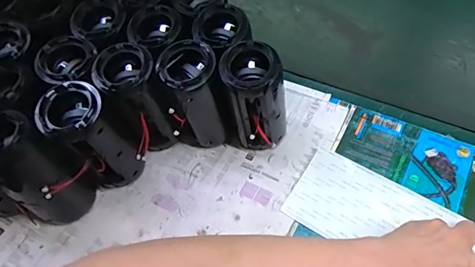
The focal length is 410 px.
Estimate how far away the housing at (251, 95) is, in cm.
47.0
